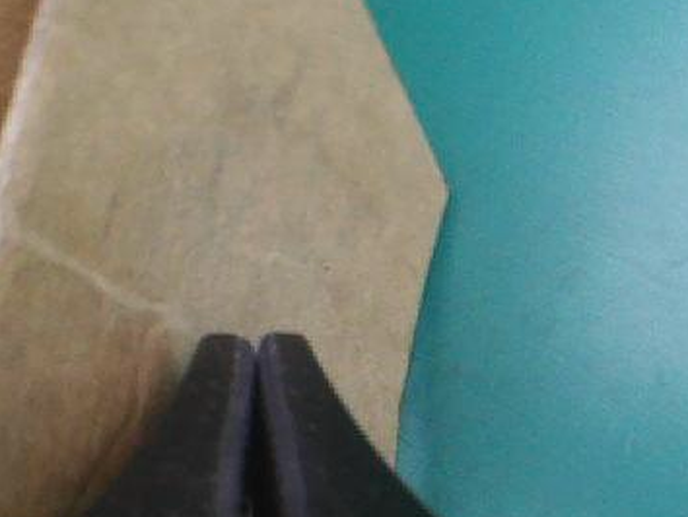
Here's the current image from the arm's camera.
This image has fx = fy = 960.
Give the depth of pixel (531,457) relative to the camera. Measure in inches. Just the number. 10.2
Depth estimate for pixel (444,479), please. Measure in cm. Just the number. 26.6
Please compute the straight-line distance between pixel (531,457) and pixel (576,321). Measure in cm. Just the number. 3.7
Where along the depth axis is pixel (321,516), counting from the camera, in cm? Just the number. 8.2
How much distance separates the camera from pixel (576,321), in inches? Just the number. 10.3
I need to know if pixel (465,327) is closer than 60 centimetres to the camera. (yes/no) Yes
